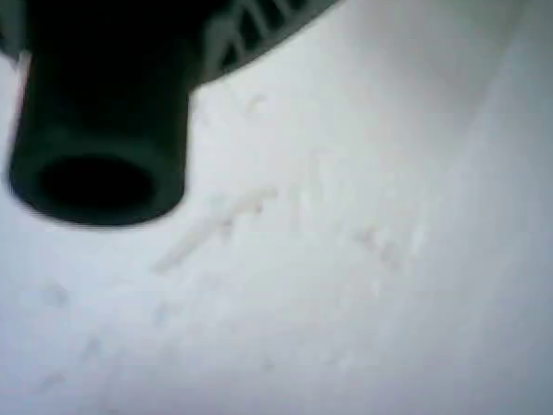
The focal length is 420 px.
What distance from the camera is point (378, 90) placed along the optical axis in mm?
192

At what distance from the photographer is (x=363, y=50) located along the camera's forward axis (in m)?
0.19

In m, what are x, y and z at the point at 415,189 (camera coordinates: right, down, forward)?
(0.069, -0.009, 0.207)

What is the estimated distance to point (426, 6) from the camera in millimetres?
181

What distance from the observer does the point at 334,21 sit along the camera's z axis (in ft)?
0.59

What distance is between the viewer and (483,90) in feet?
0.63

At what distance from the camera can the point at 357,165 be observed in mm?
202

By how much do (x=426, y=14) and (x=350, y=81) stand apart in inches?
1.68

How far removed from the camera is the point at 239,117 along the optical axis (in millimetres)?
194

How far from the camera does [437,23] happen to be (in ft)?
0.60

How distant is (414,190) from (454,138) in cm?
3.1

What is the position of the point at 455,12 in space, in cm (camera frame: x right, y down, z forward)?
(7.8, -8.6, 18.1)

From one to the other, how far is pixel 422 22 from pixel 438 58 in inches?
0.68
